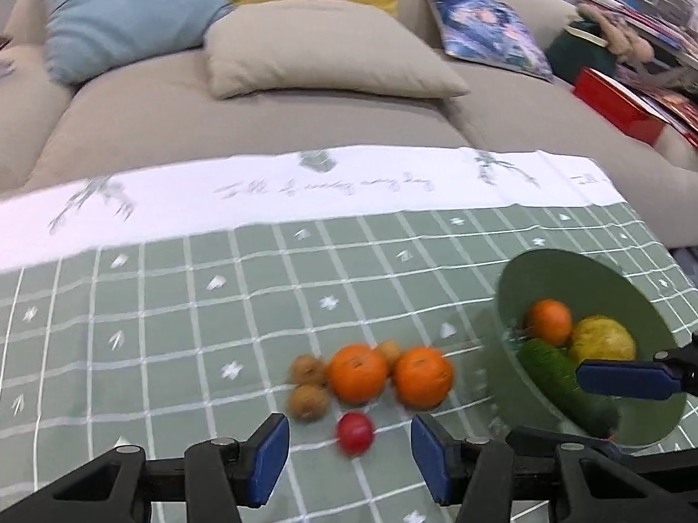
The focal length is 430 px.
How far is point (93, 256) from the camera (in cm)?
37.8
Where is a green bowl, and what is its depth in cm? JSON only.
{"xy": [551, 280], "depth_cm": 36.7}
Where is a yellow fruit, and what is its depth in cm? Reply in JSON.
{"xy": [602, 340], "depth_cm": 32.6}
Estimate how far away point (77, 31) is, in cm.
61.4
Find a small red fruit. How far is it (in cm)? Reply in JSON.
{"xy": [355, 433], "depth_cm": 28.6}
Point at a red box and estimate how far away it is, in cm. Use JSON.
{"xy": [621, 106], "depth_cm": 84.8}
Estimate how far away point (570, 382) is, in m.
0.267
